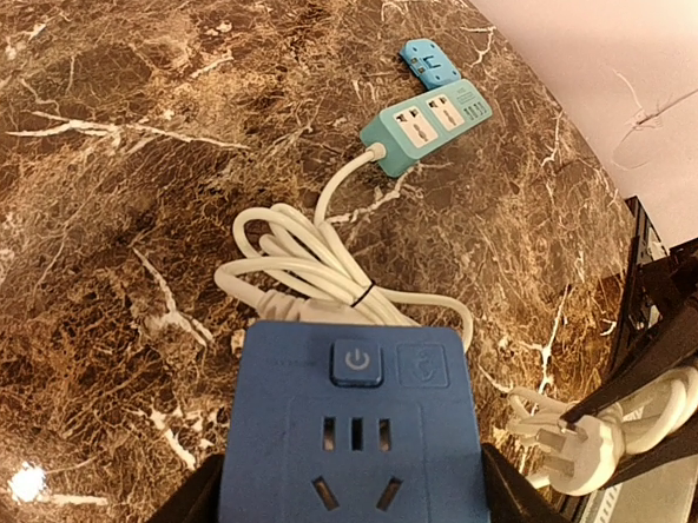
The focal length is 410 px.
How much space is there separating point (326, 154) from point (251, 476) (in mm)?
258

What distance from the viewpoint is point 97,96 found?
0.732 feet

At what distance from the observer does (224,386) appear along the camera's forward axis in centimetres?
21.5

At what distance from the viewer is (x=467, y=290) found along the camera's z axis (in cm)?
32.9

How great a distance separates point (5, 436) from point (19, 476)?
0.023 m

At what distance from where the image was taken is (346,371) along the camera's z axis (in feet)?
0.306

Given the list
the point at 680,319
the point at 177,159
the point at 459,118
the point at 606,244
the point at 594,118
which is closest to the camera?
the point at 680,319

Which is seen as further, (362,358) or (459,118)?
(459,118)

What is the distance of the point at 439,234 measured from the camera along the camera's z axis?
0.331m

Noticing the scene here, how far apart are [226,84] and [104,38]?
108mm

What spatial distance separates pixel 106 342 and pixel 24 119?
159 millimetres

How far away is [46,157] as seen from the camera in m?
0.197

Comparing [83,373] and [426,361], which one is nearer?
[426,361]

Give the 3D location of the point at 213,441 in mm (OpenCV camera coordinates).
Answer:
(-75, 101, 203)

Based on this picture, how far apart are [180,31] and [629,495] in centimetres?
70.6

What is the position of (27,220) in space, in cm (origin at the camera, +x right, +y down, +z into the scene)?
(-18.6, -2.3, 18.3)

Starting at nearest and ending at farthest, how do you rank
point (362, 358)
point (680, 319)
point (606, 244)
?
point (362, 358) < point (680, 319) < point (606, 244)

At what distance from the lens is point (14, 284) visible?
17.1cm

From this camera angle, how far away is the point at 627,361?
15.2 cm

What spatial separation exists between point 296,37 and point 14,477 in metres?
0.391

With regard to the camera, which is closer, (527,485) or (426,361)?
(527,485)

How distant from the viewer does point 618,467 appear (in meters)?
0.133

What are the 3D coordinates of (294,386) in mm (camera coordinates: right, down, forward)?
(-13, 30, 92)
